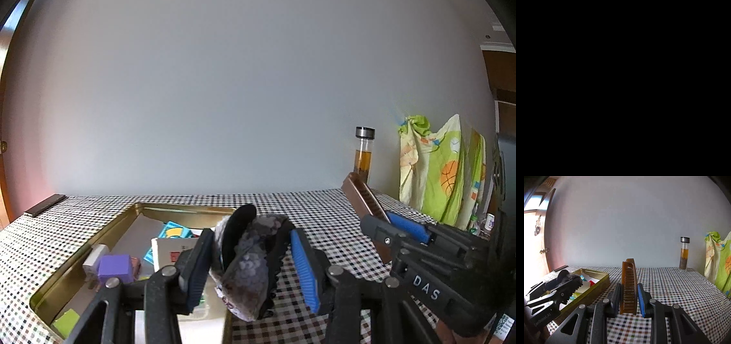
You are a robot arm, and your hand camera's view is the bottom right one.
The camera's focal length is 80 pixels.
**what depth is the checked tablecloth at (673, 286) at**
28.7 cm.

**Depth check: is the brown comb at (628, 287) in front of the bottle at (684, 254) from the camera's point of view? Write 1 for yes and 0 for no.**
1

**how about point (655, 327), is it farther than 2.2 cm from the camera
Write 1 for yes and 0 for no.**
1

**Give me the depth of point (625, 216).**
43.3 cm.

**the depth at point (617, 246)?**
50.3 cm.

